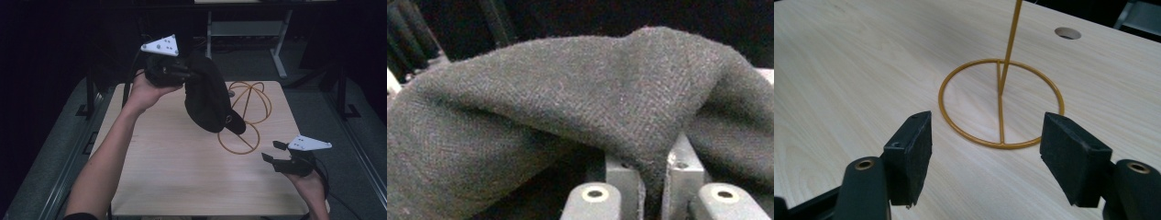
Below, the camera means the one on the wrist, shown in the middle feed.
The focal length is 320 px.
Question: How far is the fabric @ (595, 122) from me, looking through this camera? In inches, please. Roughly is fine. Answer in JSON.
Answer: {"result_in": 3}

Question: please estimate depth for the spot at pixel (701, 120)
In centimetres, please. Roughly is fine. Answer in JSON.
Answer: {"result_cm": 10}

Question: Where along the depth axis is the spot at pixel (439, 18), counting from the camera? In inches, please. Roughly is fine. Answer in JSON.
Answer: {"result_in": 59}

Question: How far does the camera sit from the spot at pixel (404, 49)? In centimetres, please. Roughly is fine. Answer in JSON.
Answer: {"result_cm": 216}

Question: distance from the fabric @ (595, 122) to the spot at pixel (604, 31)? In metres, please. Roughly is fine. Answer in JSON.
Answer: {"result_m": 1.49}

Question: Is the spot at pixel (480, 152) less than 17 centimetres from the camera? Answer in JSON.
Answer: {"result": true}

